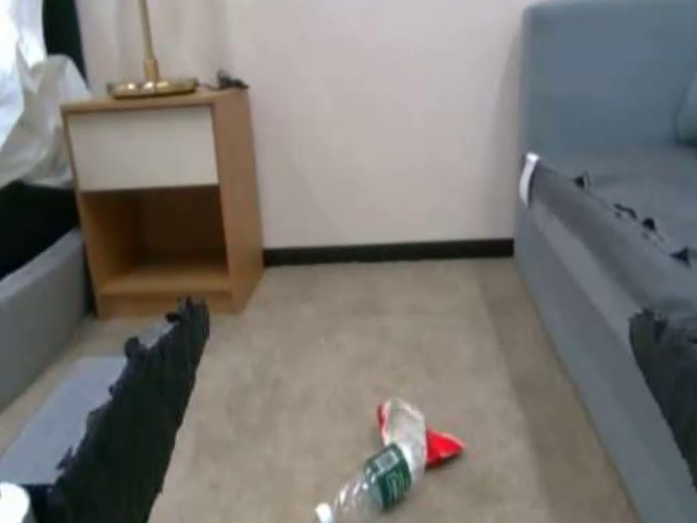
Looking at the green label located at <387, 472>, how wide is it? 5.6 centimeters
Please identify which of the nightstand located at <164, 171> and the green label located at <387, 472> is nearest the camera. The green label
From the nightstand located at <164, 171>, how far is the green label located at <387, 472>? 88.6 centimeters
